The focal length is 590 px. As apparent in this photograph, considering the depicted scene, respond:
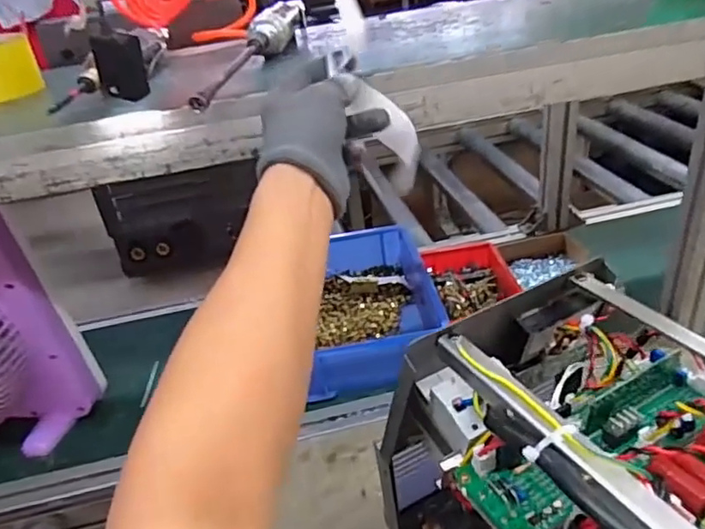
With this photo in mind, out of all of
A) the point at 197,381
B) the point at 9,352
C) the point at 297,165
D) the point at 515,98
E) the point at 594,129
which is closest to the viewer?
the point at 197,381

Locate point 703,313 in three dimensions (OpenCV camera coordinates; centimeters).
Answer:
(44.4, 6.2, 73.8)

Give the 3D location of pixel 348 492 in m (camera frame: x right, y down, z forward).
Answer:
(-0.004, 0.249, 0.632)

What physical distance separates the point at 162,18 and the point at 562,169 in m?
0.67

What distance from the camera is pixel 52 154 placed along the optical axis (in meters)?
0.53

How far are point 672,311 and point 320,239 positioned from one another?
591 mm

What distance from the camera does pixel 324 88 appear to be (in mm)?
400

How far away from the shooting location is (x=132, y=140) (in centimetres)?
53.4

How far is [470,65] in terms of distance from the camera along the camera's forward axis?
0.56 meters

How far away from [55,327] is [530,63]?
0.60 meters

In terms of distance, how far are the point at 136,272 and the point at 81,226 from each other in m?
0.22

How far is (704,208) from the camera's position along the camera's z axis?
25.96 inches

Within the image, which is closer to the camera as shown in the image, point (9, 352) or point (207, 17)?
point (9, 352)

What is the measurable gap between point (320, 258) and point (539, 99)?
1.164ft

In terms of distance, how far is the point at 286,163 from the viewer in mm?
368

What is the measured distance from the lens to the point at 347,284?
36.39 inches

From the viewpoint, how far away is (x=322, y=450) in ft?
2.20

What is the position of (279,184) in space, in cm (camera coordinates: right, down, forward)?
(-4.5, -4.8, 36.0)

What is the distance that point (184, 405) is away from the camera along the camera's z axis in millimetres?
266

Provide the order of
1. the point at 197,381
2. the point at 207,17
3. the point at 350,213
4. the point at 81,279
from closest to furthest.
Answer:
the point at 197,381, the point at 207,17, the point at 81,279, the point at 350,213

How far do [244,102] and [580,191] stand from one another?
130.2 cm

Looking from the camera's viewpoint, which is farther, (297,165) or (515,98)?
(515,98)

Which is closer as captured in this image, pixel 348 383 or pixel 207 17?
pixel 348 383
